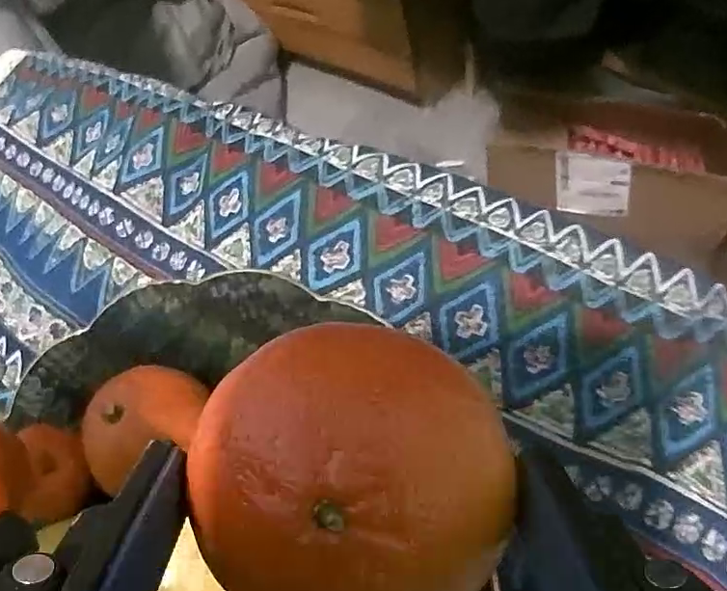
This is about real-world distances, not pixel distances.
The direct distance between pixel 325,47 and pixel 105,316 works out to 64.5cm.
A straight line from pixel 177,563 to pixel 11,540 would be 7.3cm long.
The z-distance from the camera to pixel 105,316 is 26.2cm.
The camera sees pixel 325,47 at a depth of 79.2cm.
From where the picture was taken, pixel 128,259 is about 32.3cm away.
The scene depth at pixel 177,563 is 18.1cm.
A straight line from pixel 395,416 to pixel 128,259 would be 26.7cm long.
